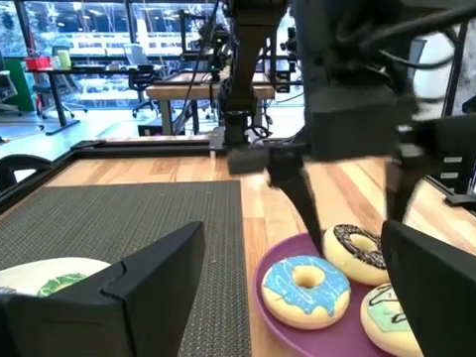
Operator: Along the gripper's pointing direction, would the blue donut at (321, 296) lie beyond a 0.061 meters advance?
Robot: Yes
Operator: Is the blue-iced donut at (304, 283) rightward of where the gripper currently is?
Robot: Yes
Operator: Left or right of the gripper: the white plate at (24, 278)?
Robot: Left
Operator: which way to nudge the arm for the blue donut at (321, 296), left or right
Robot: Right
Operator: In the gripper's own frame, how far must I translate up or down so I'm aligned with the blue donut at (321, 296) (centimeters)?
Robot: 13.4 centimeters down
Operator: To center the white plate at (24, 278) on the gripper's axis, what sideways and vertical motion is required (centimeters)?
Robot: 25.8 centimeters to the left, 14.7 centimeters down
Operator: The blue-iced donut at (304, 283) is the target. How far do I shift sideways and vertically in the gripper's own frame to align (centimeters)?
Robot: 2.6 centimeters to the right, 13.8 centimeters down
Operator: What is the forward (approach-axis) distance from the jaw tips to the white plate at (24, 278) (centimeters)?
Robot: 17.4 centimeters
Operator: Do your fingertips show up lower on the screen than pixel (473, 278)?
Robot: No
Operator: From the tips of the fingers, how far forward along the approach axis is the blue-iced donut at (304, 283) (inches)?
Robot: 6.2 inches
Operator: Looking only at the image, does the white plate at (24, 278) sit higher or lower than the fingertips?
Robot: Lower
